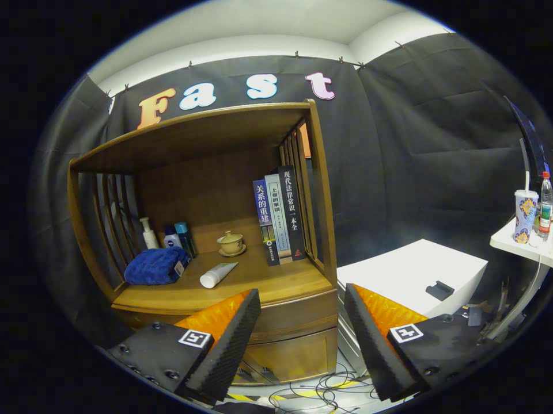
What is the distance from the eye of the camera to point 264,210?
0.463 metres

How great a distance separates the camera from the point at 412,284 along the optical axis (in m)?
0.390

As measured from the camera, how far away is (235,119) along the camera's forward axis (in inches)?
14.56

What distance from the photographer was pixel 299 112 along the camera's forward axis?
14.28 inches

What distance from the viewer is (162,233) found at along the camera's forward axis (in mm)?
663

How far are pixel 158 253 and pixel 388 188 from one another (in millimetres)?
1481

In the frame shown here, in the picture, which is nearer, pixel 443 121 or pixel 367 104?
pixel 443 121

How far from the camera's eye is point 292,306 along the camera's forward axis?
318 mm

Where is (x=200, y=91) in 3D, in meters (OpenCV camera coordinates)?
(-0.620, -1.013, 1.093)

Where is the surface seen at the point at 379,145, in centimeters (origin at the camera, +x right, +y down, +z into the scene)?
(81.3, -58.3, 128.6)

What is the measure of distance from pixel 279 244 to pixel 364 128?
132.0 centimetres

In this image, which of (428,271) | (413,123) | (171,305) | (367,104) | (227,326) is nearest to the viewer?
(227,326)

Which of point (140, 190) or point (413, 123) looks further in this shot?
point (413, 123)

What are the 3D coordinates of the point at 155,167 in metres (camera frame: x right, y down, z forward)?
(-0.479, -0.179, 0.615)

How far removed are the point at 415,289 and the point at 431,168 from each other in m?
0.949

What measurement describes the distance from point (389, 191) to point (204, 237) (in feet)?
4.239

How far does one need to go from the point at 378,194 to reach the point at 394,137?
0.530 m

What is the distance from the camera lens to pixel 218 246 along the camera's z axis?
2.236ft

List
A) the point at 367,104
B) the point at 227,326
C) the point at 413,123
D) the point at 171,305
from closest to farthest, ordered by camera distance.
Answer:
the point at 227,326, the point at 171,305, the point at 413,123, the point at 367,104

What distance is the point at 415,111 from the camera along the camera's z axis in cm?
88.9

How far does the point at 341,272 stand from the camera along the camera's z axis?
56.6 cm

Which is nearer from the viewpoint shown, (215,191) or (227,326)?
(227,326)

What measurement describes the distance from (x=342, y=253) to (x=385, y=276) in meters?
0.821
